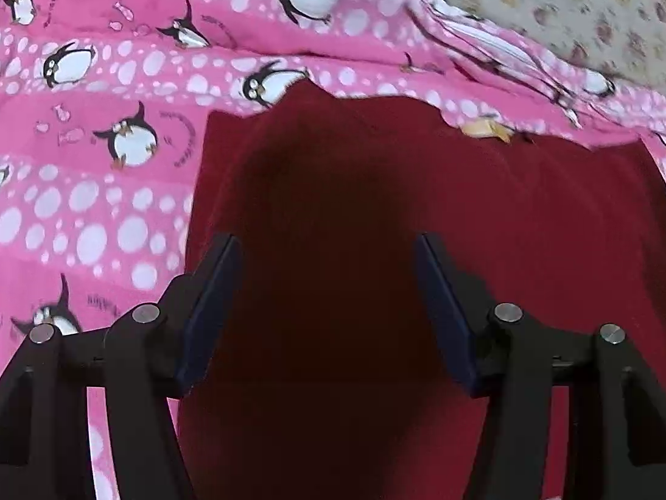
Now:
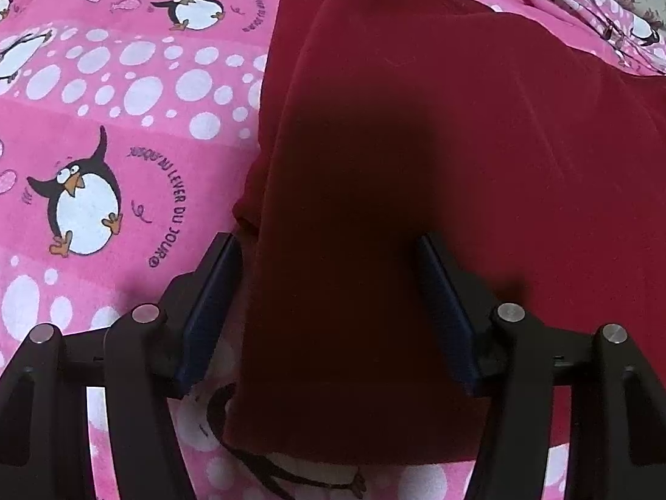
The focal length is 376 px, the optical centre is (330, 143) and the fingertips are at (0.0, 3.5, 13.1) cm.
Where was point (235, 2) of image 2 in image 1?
[169, 126]
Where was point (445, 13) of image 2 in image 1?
[361, 139]
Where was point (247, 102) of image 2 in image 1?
[178, 249]
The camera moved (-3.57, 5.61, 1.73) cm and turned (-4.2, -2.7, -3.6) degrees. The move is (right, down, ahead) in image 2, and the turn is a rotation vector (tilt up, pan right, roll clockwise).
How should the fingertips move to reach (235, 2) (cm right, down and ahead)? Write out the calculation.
Match in image 1: (169, 126)
Lens distortion: too large to triangulate
Depth by eye ≈ 22.2 cm
Right of the camera ≈ -6.0 cm
Down from the camera ≈ -9.0 cm
Offset = (right, down, depth) − fingertips = (-6.0, -9.0, 22.2) − (0.0, 3.5, 13.1) = (-6.0, -12.5, 9.1) cm
Between the fingers? no
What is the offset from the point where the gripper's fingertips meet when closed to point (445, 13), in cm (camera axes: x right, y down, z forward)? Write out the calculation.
Match in image 1: (361, 139)
Lens distortion: too large to triangulate
Depth by eye ≈ 18.1 cm
Right of the camera ≈ 6.0 cm
Down from the camera ≈ -6.8 cm
Offset = (right, down, depth) − fingertips = (6.0, -6.8, 18.1) − (0.0, 3.5, 13.1) = (6.0, -10.3, 5.0) cm
Between the fingers? no
